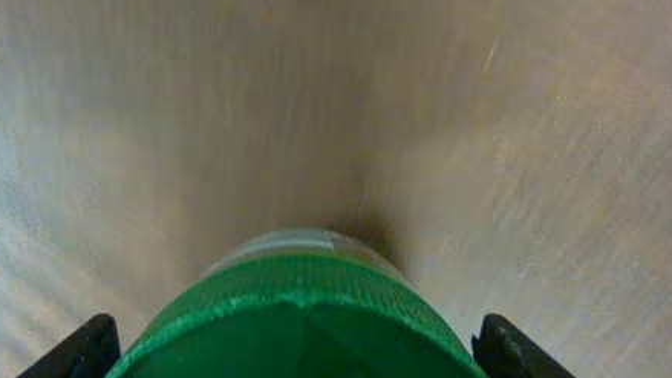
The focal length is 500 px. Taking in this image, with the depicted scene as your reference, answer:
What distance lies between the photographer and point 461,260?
156 mm

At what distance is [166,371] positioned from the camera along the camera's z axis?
66 mm

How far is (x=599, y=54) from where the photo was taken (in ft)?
0.502

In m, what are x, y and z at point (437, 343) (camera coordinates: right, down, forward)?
(0.014, 0.021, 0.071)

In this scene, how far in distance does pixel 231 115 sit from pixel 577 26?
0.355ft

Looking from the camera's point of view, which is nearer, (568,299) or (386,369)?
(386,369)

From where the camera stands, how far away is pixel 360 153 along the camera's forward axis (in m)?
0.154

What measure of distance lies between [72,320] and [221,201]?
0.206ft

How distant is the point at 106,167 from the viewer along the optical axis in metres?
0.154

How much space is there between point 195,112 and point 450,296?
97 millimetres

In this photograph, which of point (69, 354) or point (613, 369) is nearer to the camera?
point (69, 354)

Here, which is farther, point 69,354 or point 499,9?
point 499,9

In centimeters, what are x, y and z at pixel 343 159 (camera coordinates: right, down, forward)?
(0.2, -0.9, 15.4)

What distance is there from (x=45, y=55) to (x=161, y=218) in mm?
66

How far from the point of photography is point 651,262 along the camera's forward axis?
156 mm

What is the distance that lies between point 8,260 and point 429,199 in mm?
137

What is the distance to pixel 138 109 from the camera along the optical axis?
153 millimetres

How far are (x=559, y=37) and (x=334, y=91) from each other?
69mm

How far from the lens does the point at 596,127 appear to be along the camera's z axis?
0.506 ft

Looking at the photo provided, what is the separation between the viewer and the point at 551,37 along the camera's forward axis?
0.153 metres

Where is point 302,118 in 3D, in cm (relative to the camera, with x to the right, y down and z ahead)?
(-1.1, -2.2, 15.4)
